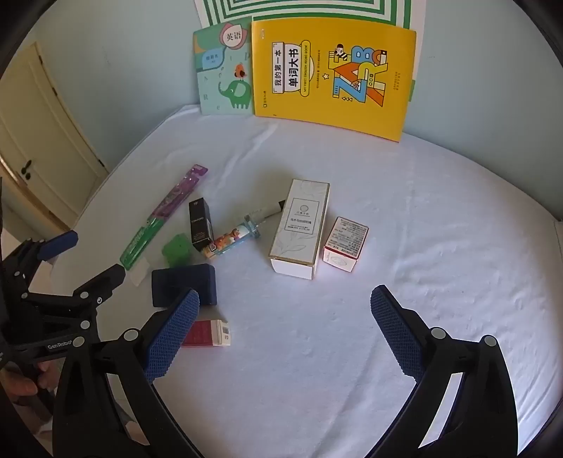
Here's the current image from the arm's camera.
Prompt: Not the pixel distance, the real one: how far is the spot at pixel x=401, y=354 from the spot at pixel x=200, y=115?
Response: 64.5cm.

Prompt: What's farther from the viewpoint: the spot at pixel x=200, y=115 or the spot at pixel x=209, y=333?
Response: The spot at pixel x=200, y=115.

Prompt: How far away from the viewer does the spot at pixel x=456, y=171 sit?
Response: 31.6cm.

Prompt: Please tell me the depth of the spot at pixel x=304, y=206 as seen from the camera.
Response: 24.3cm.

